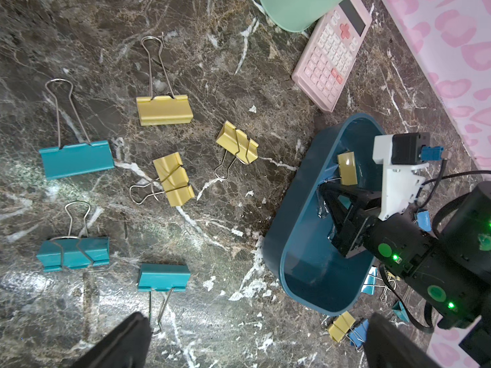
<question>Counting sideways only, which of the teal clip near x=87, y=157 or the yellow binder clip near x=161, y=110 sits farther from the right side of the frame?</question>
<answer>The teal clip.</answer>
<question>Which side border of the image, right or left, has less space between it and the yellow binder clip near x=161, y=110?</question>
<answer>Left.</answer>
